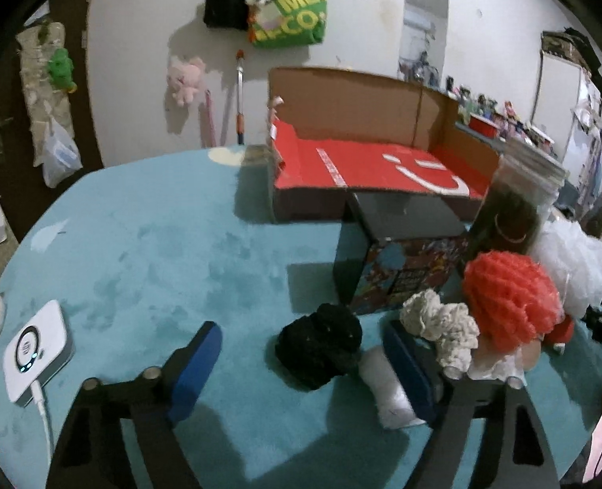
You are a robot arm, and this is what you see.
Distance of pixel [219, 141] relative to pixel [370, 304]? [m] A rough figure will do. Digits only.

1.28

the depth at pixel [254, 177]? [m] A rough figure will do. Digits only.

0.29

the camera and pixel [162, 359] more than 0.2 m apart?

nope

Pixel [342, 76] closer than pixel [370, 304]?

nope

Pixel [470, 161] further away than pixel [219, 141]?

nope

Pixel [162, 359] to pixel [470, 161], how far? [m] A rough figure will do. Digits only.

0.50

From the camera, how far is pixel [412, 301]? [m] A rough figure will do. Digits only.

0.13

